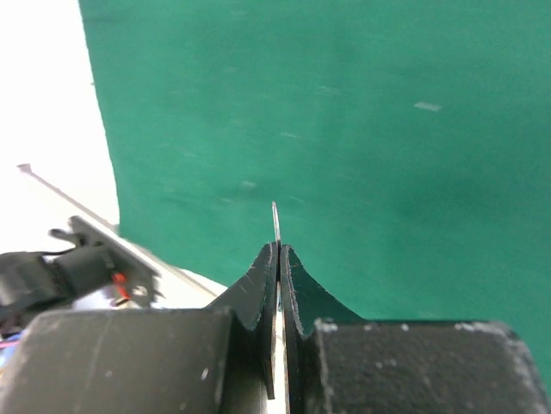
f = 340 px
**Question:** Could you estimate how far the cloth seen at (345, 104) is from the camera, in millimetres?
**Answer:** 200mm

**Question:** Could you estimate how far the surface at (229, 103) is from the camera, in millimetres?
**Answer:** 255mm

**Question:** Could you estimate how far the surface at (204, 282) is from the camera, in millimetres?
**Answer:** 356mm

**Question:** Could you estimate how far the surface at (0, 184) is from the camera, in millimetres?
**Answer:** 579mm

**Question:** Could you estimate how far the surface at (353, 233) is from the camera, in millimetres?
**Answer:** 223mm

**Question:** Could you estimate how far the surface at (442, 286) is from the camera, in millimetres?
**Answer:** 197mm

